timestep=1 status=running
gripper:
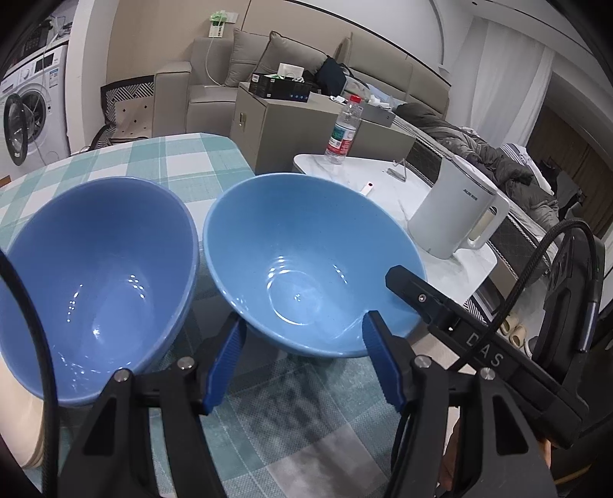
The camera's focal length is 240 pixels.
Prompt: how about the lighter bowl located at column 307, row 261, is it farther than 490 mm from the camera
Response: no

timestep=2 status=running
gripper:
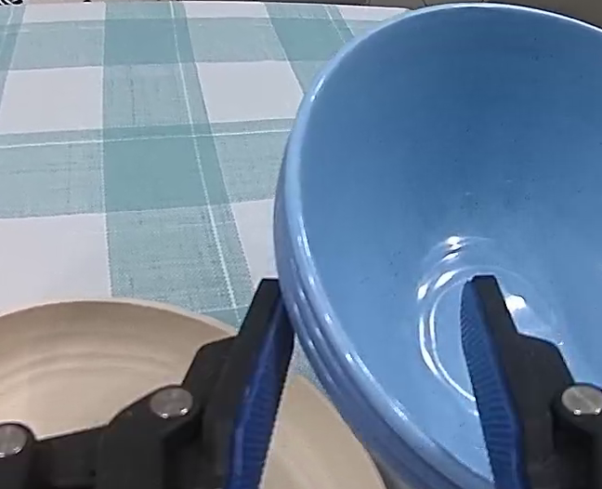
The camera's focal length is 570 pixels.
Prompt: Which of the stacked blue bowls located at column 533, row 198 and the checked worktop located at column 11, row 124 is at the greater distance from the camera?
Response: checked worktop

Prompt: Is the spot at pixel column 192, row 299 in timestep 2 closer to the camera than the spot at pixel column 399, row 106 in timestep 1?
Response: yes

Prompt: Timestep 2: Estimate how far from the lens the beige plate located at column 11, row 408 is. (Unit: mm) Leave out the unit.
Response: 214

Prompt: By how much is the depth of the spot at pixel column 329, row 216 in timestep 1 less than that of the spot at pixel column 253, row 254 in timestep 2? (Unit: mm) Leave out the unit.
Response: 81

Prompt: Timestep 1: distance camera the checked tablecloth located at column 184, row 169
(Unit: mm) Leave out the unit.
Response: 325

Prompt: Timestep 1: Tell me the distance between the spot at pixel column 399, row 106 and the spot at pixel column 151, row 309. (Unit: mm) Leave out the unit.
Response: 2027

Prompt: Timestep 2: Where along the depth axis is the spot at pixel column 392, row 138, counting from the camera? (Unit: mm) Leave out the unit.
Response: 171

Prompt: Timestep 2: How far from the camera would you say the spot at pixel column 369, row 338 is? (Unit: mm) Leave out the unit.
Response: 157

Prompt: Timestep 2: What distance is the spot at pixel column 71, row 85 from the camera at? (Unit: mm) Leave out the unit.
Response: 383

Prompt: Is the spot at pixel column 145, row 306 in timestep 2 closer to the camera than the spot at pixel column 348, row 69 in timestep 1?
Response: yes

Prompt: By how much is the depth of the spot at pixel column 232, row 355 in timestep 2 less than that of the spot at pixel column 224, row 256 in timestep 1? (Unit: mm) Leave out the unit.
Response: 60

